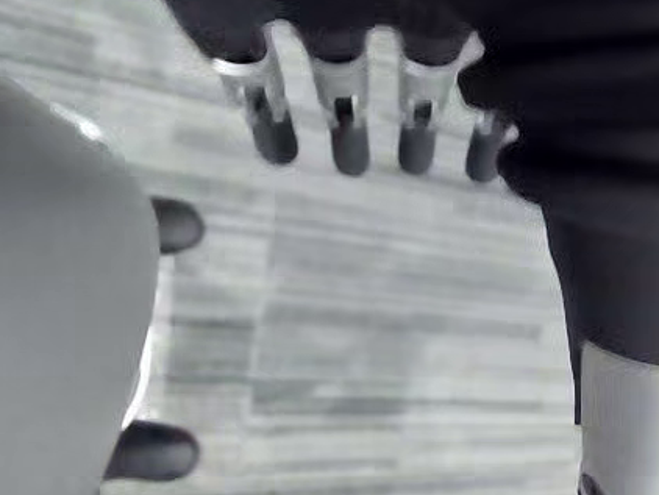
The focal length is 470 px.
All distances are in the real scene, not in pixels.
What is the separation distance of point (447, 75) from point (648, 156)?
9.5 centimetres

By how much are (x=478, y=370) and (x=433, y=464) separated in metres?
0.162

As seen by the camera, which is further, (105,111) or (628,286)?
(105,111)

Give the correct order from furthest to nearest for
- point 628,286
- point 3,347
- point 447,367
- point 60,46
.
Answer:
point 447,367
point 60,46
point 3,347
point 628,286

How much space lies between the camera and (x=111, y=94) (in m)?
0.589

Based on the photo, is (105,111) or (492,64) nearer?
(492,64)

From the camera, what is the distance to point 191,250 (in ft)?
2.005

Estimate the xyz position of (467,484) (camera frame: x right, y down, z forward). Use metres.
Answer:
(0.224, 0.384, 0.722)

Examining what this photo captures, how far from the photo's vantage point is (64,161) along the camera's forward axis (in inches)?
7.13

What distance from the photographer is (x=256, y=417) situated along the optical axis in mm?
638

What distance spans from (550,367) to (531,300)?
0.412 ft

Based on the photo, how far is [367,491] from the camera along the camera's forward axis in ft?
2.233

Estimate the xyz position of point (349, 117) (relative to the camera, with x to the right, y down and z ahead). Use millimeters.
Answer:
(7, -43, 159)

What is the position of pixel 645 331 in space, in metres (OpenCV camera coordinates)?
(0.044, 0.012, 0.060)

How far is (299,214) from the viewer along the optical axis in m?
0.643

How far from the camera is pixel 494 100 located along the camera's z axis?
6.1cm

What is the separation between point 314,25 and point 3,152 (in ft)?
0.403

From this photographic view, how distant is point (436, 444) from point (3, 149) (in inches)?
27.36

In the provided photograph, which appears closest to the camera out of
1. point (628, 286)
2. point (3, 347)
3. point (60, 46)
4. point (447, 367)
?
point (628, 286)

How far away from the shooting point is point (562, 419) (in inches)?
30.11

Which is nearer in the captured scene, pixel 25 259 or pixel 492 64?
pixel 492 64

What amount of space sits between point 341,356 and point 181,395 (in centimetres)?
21.0

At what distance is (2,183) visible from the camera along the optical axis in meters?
0.154
